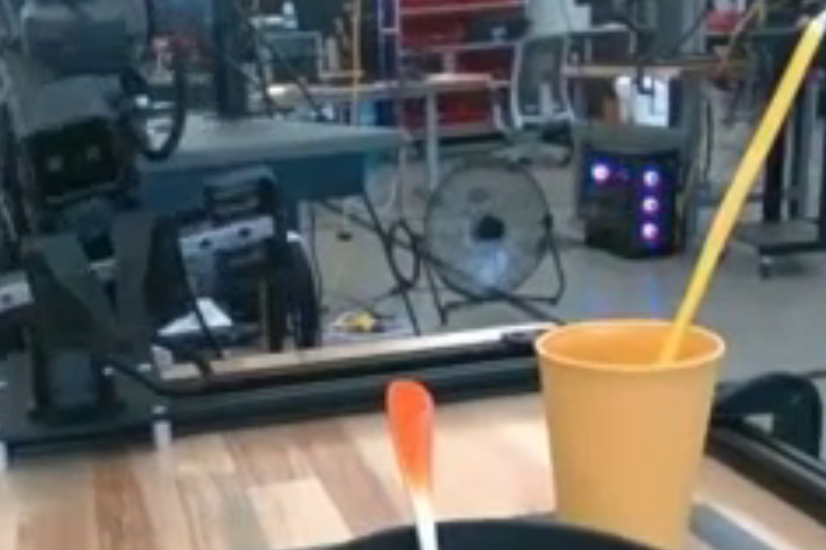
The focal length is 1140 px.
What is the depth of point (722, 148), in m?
4.92
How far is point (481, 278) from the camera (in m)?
4.45
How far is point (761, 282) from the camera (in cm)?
465.2
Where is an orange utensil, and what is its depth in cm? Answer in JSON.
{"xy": [411, 408], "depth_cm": 44.2}
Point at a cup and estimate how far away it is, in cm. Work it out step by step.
Location: (628, 404)
Edge pixels: (548, 411), (703, 442)
Span in the image = √((703 − 548)² + (442 − 411)²) = 158 px
Real span ≈ 6.8 cm
Depth = focal length × real span / span in the image = 1140 × 6.8 / 158 = 49.1 cm
